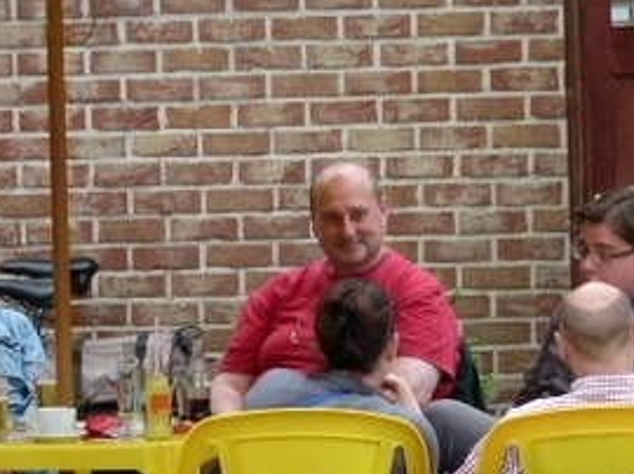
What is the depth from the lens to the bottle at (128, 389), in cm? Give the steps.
Opposite edges: (127, 342), (132, 436)
Real size parallel to the image plane ≈ 20.4 cm
Apparent size = √((132 − 127)² + (436 − 342)²) = 94 px
Focal length ≈ 6270 px
Distance = focal length × real size ÷ apparent size = 6270 × 20.4 ÷ 94 = 1360.7 cm
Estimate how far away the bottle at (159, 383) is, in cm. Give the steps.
Opposite edges: (158, 331), (158, 438)
Real size parallel to the image plane ≈ 22.7 cm
Apparent size = 438 − 331 = 107 px
Distance = focal length × real size ÷ apparent size = 6270 × 22.7 ÷ 107 = 1330.2 cm
